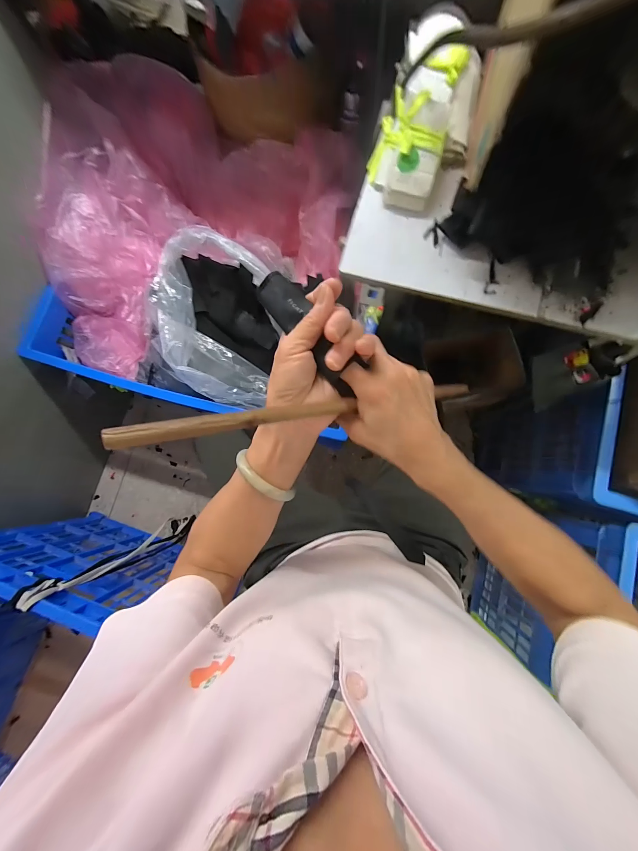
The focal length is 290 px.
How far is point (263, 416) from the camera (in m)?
0.24
